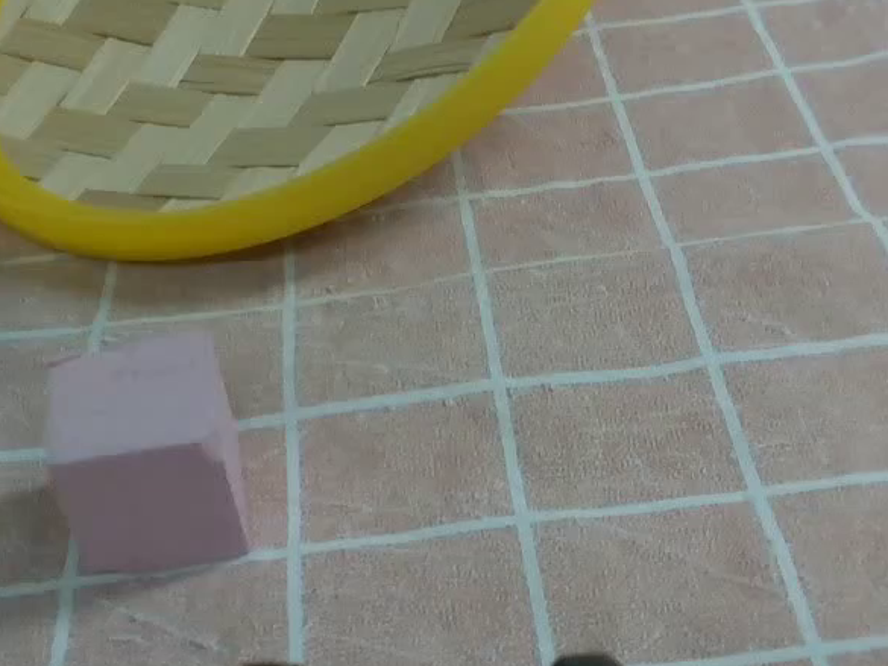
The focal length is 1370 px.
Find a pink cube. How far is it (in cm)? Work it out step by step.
Position in the image: (143, 445)
Edge pixels: (127, 345), (160, 569)
Span in the image = sqrt((160 - 127)^2 + (569 - 345)^2) = 226 px
Actual span ≈ 4.7 cm
Distance = focal length * actual span / span in the image = 1370 * 4.7 / 226 = 28.5 cm
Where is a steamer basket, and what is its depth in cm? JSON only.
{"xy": [245, 15], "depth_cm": 42.6}
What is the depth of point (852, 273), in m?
0.33
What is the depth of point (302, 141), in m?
0.37
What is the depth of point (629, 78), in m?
0.41
